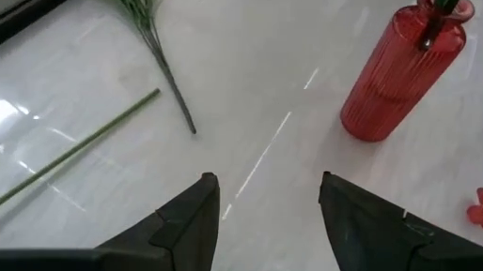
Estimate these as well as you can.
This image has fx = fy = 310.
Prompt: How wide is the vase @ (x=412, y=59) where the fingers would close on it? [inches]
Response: Somewhere near 2.0 inches.

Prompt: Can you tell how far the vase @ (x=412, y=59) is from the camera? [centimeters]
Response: Depth: 21.0 centimeters.

